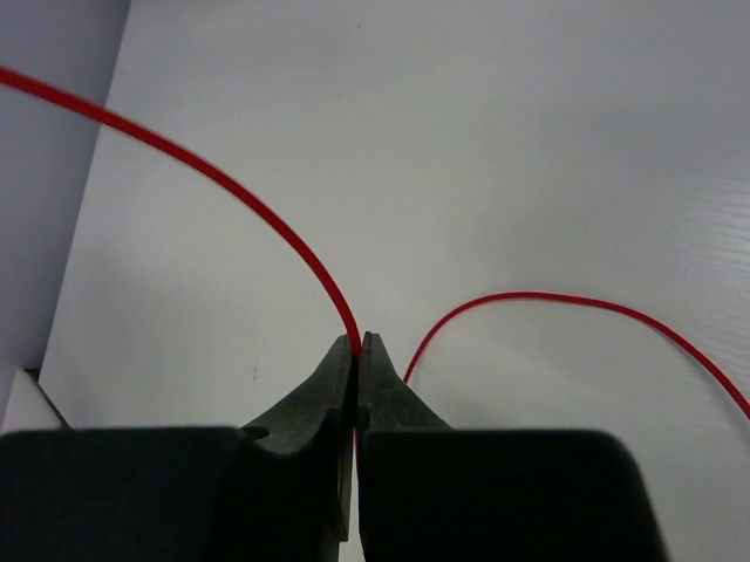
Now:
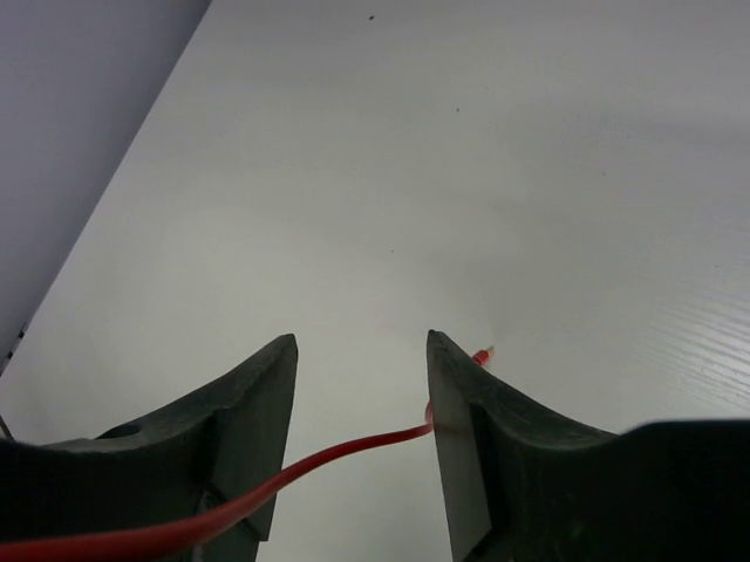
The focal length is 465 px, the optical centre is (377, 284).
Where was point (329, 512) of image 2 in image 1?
hidden
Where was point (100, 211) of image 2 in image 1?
[88, 198]
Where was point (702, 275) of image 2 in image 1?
[584, 142]
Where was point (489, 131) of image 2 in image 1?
[389, 39]
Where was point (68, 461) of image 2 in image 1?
on the gripper
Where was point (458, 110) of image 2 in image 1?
[361, 24]
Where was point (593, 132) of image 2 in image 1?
[480, 16]
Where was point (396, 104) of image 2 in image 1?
[308, 32]
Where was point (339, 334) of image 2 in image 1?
[285, 268]
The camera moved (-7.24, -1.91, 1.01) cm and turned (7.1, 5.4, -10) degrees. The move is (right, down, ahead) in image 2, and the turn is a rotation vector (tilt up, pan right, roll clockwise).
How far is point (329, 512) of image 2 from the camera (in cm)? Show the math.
Match in image 1: hidden, so can't triangulate
Estimated depth: about 28.0 cm
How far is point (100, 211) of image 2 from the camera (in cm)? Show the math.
Match in image 1: (88, 198)
Lens distortion: small
With the camera's turn undone = (88, 198) rotated by (-7.1, -5.4, 10) degrees = (47, 198)
Disparity in x = 47 - 100 = -53 px
Pixels from centre = 47 - 377 = -330 px
Depth = (focal length * move right - pixels from centre * move ahead) / disparity = (465 * (-7.24) - (-330) * 1.01) / (-53) = (-3366.6 - (-333.3)) / (-53) = -3033.3 / (-53) = 57.2 cm
